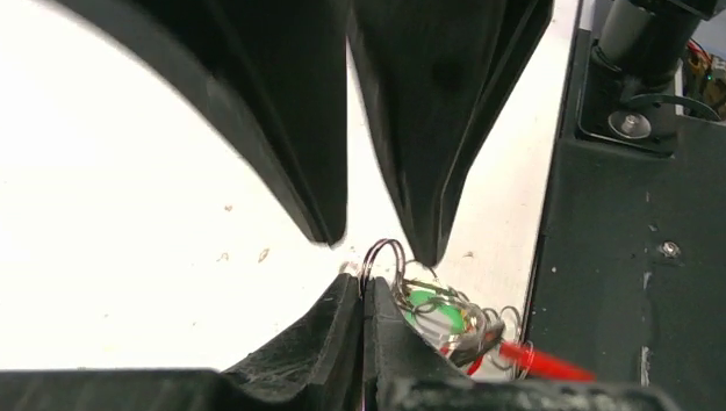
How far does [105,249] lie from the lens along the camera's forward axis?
310 mm

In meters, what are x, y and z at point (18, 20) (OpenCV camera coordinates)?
(-0.304, -0.163, 0.458)

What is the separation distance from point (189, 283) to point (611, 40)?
1.153 feet

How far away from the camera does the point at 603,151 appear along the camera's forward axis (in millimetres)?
355

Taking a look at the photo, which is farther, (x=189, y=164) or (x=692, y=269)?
(x=189, y=164)

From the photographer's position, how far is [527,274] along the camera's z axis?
296 mm

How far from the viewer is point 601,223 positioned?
12.50 inches

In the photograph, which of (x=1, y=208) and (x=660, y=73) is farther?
(x=660, y=73)

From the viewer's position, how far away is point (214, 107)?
108 millimetres

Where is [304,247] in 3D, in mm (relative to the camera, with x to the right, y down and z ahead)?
(-35, 26, 309)

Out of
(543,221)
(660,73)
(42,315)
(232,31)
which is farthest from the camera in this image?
(660,73)

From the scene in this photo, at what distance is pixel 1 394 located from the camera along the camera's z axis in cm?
3.3

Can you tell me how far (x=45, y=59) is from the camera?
424 millimetres

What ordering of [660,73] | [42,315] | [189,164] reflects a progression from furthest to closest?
[660,73] > [189,164] > [42,315]

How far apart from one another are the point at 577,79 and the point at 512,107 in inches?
2.69

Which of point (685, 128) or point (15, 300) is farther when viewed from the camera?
point (685, 128)

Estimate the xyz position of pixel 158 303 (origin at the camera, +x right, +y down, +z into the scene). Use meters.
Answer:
(-0.116, 0.056, 0.287)

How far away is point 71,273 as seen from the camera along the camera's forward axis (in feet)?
0.983

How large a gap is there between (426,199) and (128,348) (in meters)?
0.222

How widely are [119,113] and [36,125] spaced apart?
0.058 metres

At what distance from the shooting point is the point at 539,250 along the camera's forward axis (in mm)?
307

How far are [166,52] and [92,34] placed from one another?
0.421 m

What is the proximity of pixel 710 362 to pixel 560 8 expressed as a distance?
0.339 metres
